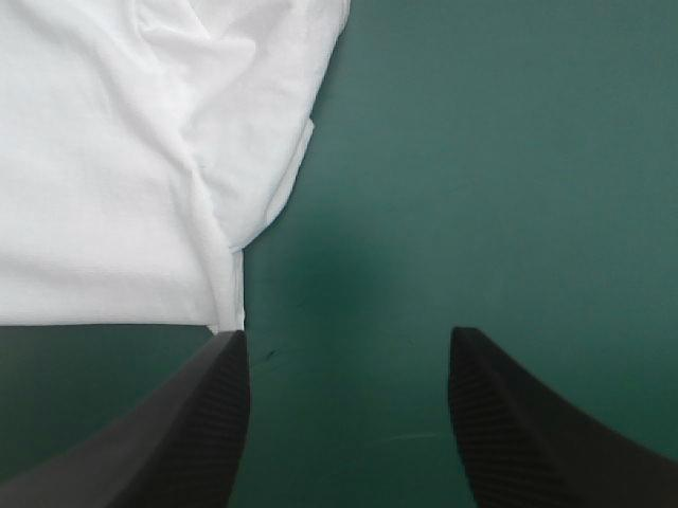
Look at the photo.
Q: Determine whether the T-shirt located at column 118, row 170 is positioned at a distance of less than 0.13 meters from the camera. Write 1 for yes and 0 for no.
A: 0
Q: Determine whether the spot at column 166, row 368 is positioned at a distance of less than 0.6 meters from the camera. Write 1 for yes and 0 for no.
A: 1
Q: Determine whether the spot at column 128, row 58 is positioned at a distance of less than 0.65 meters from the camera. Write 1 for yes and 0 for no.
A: 1
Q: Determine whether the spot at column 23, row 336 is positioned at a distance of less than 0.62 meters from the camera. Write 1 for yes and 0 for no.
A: 1
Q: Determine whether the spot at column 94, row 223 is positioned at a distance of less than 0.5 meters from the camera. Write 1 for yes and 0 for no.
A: 1
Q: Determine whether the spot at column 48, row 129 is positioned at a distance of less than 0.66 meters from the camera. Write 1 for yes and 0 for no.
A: 1
